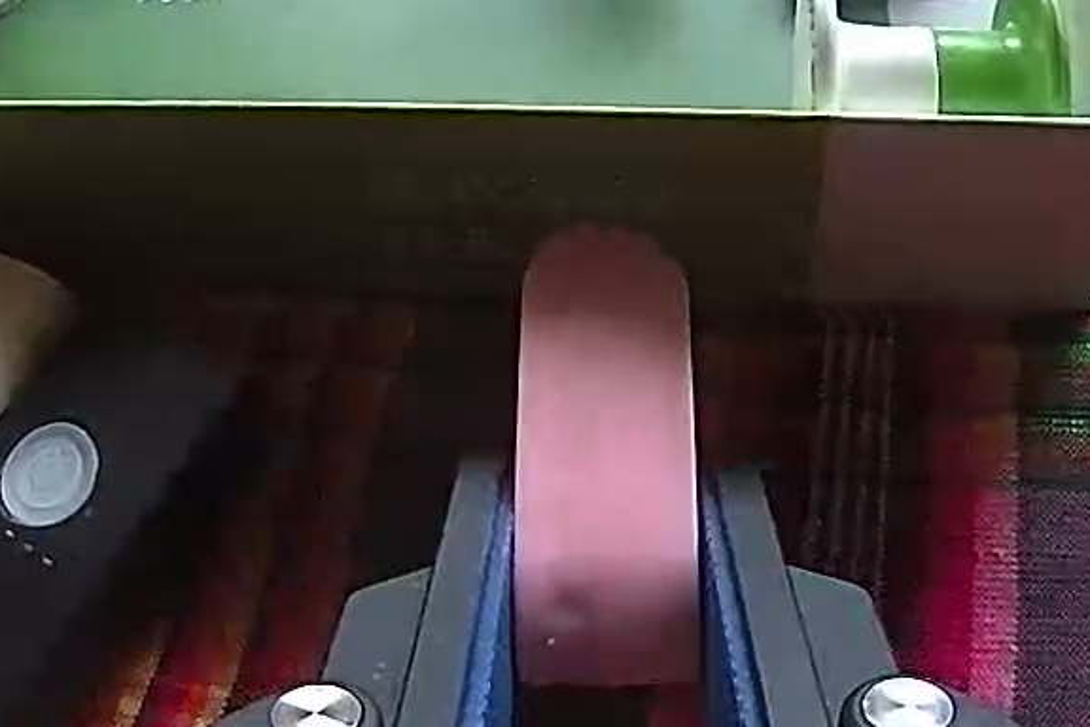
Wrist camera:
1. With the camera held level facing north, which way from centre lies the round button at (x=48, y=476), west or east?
West.
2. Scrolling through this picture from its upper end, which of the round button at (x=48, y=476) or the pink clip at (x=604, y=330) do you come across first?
The pink clip.
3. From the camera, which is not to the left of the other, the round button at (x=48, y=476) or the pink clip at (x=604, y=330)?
The pink clip.
